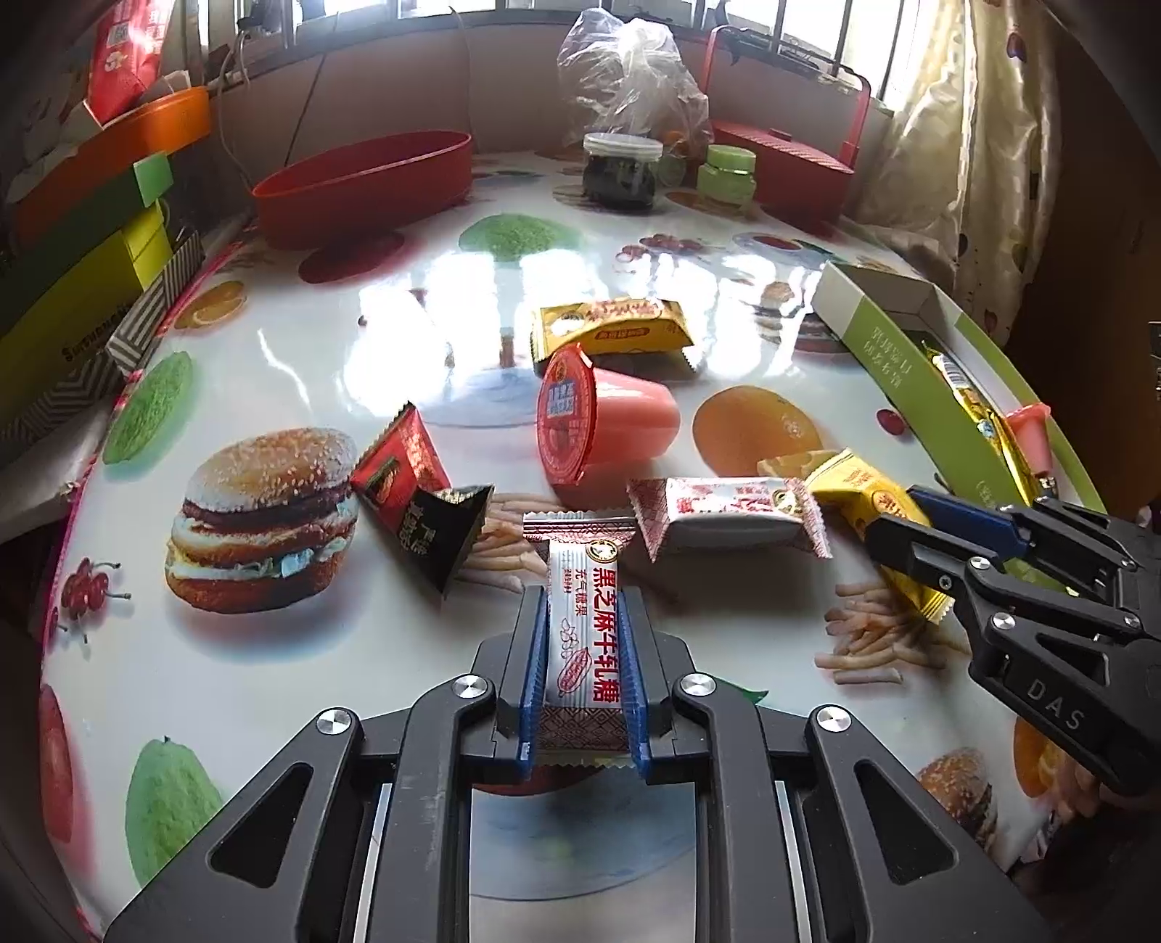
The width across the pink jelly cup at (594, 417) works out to 0.047 m.
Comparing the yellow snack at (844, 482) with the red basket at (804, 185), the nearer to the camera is the yellow snack.
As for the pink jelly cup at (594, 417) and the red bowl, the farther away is the red bowl.
